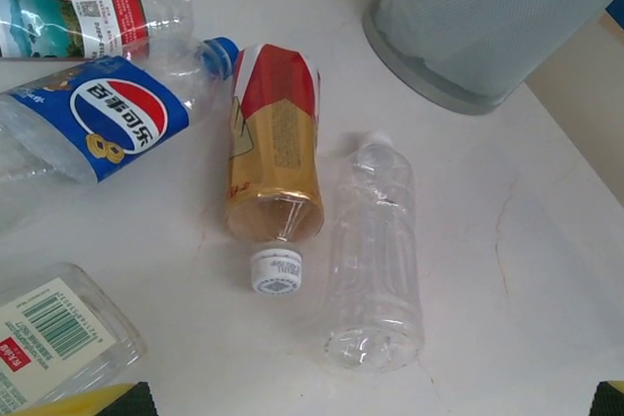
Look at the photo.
Horizontal and vertical move so the jaws point at the amber bottle at (275, 139)? In inches, please. Reply in plain English.
Translate 2.3 inches left and 0.3 inches up.
Check whether the blue-labelled bottle at (96, 118) lies right of the TCP. Return a boolean.
False
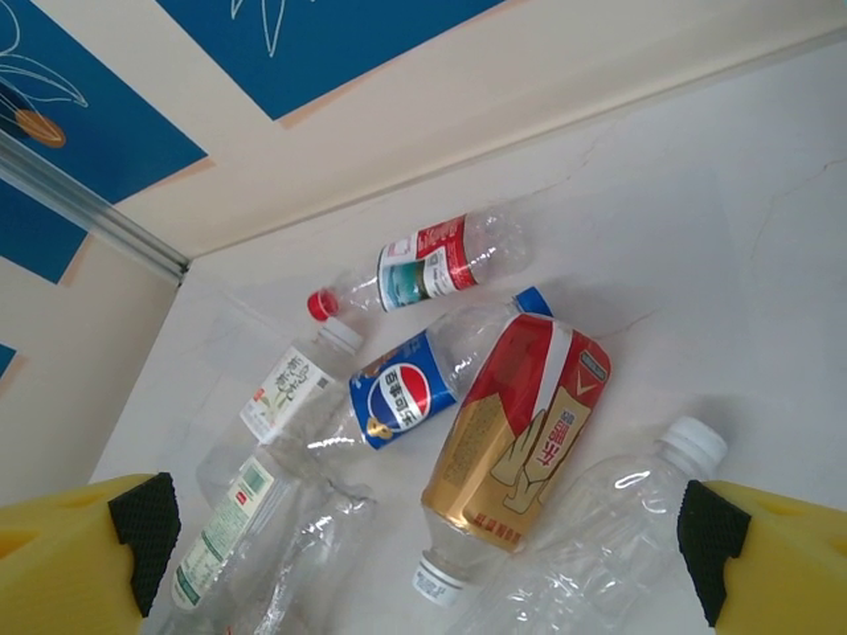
Check whether the amber bottle at (520, 437) lies right of the TCP. Return a boolean.
True
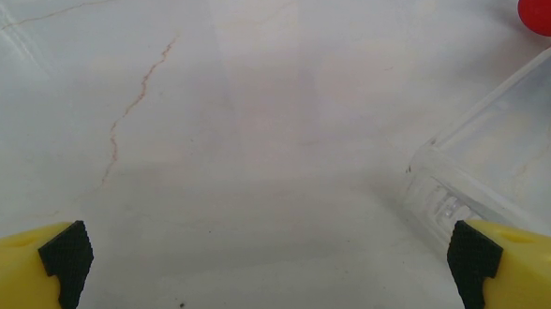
Check whether the red cap at (541, 1) lies right of the TCP. Return a boolean.
True
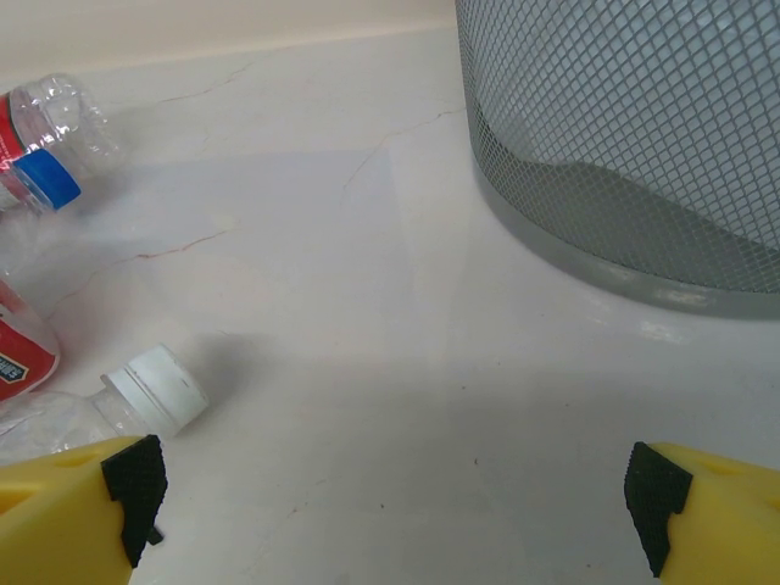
Check whether the blue-capped bottle at (49, 177) lies right of the TCP. Return a boolean.
False
